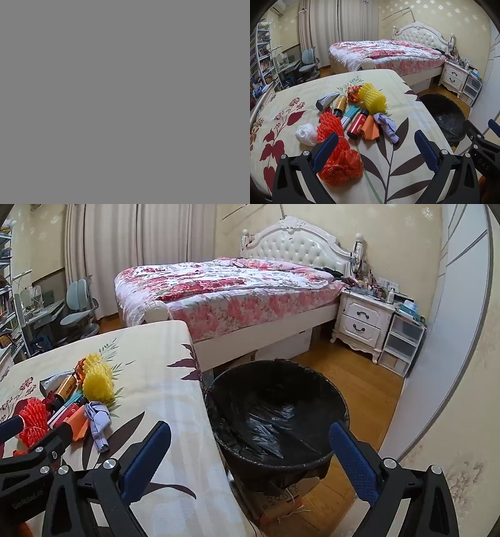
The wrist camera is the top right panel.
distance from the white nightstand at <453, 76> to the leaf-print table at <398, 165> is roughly 76 inches
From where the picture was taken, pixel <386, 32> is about 104 inches away.
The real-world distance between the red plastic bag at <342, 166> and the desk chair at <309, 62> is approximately 106 inches.
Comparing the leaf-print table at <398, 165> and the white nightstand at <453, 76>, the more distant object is the white nightstand.
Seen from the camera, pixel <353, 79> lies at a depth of 15 inches.
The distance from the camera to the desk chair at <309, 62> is 73 inches.
